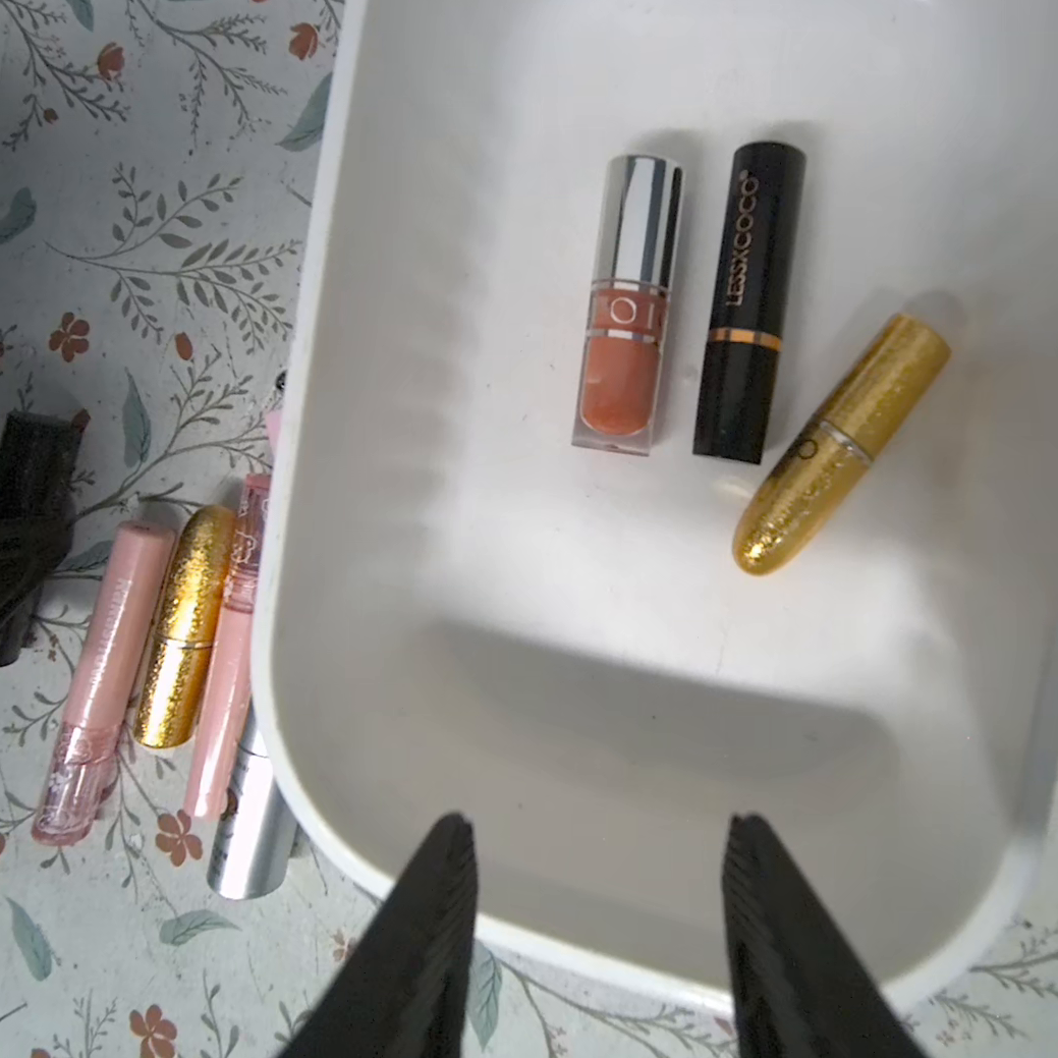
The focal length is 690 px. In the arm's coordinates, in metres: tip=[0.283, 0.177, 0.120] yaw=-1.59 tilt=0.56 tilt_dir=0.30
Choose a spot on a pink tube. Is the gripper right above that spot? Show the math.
Pink tube: at (227, 685)
Spot straight below the gripper: (682, 677)
Offset right in the image: about -0.145 m
Offset up in the image: about -0.008 m
Image right, in the arm's axes = (cos(yaw), sin(yaw)) = (cos(-1.59), sin(-1.59)) = (-0.019, -1.000)
Image up, in the arm's axes = (-sin(yaw), cos(yaw)) = (1.000, -0.019)
Move = offset right * image right + offset up * image up = -0.145 * (-0.019, -1.000) + (-0.008) * (1.000, -0.019) = (-0.005, 0.145) m
Goal = tip + move = (0.283, 0.177) + (-0.005, 0.145) = (0.278, 0.322) m
Distance to move = sqrt((-0.005)^2 + 0.145^2) = 0.145 m
Lined up (within 0.02 m)? 0.145 >= 0.02, so no
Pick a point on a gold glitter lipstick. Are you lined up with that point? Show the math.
Gold glitter lipstick: at (852, 426)
Spot straight below the gripper: (682, 677)
Offset right in the image: about 0.046 m
Offset up in the image: about 0.067 m
Image right, in the arm's axes = (cos(yaw), sin(yaw)) = (cos(-1.59), sin(-1.59)) = (-0.019, -1.000)
Image up, in the arm's axes = (-sin(yaw), cos(yaw)) = (1.000, -0.019)
Move = offset right * image right + offset up * image up = 0.046 * (-0.019, -1.000) + 0.067 * (1.000, -0.019) = (0.066, -0.047) m
Goal = tip + move = (0.283, 0.177) + (0.066, -0.047) = (0.349, 0.130) m
Distance to move = sqrt(0.066^2 + (-0.047)^2) = 0.081 m
Lined up (within 0.02 m)? 0.081 >= 0.02, so no
